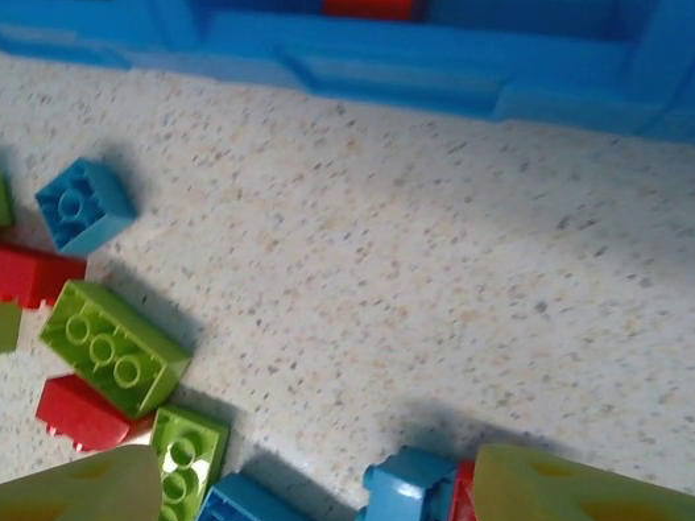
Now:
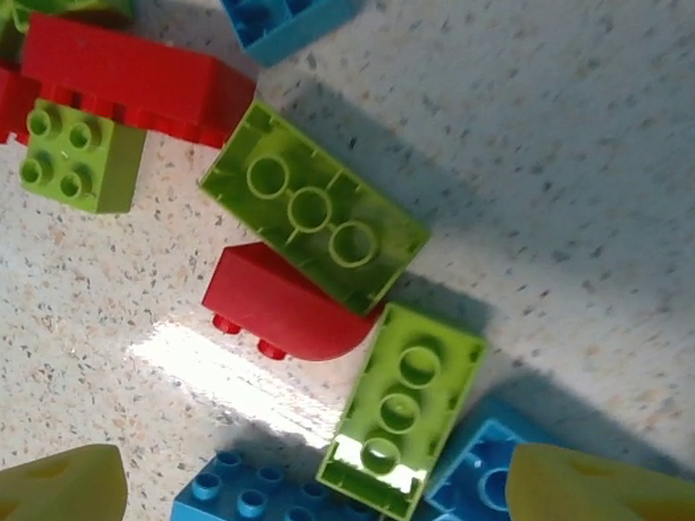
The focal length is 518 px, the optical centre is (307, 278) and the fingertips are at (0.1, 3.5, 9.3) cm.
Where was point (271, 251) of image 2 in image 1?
[79, 379]
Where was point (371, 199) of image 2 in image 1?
[135, 342]
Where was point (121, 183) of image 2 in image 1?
[3, 334]
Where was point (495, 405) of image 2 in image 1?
[236, 477]
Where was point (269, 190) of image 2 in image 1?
[79, 338]
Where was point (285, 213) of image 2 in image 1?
[88, 352]
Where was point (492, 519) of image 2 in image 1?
out of view
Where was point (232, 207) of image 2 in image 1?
[56, 351]
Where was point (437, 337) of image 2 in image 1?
[197, 431]
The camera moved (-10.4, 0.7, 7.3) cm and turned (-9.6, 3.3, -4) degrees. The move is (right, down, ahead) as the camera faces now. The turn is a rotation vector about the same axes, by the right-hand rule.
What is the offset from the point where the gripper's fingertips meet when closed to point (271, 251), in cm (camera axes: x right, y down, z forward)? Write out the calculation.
Same point in image 1: (79, 379)
Lens distortion: small
Without the rotation = (79, 379) rotated by (9.6, -3.3, 4) degrees = (43, 275)
Disparity in x = 43 - 271 = -228 px
Pixels from centre = 43 - 307 = -264 px
Depth = (focal length × move right - pixels from centre × move ahead) / disparity = (518 × (-10.4) - (-264) × 7.3) / (-228) = (-5387.2 - (-1927.2)) / (-228) = -3460 / (-228) = 15.2 cm
Right of the camera = (x - centre x) × depth / focal length = (271 - 307) × 15.2 / 518 = -1.1 cm
Down from the camera = (y - centre y) × depth / focal length = (251 - 278) × 15.2 / 518 = -0.8 cm
Offset = (right, down, depth) - fingertips = (-1.1, -0.8, 15.2) - (0.1, 3.5, 9.3) = (-1.2, -4.3, 5.9) cm
Would closing now pinch that exact spot? no
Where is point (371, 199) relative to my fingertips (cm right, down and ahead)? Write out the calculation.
Same point in image 1: (135, 342)
Lens distortion: small
Without the rotation = (135, 342) rotated by (9.6, -3.3, 4) degrees = (101, 242)
Disparity in x = 101 - 371 = -270 px
Pixels from centre = 101 - 307 = -206 px
Depth = (focal length × move right - pixels from centre × move ahead) / disparity = (518 × (-10.4) - (-206) × 7.3) / (-270) = (-5387.2 - (-1503.8)) / (-270) = -3883.4 / (-270) = 14.4 cm
Right of the camera = (x - centre x) × depth / focal length = (371 - 307) × 14.4 / 518 = 1.8 cm
Down from the camera = (y - centre y) × depth / focal length = (199 - 278) × 14.4 / 518 = -2.2 cm
Offset = (right, down, depth) - fingertips = (1.8, -2.2, 14.4) - (0.1, 3.5, 9.3) = (1.7, -5.7, 5.1) cm
Would closing now pinch that exact spot? no
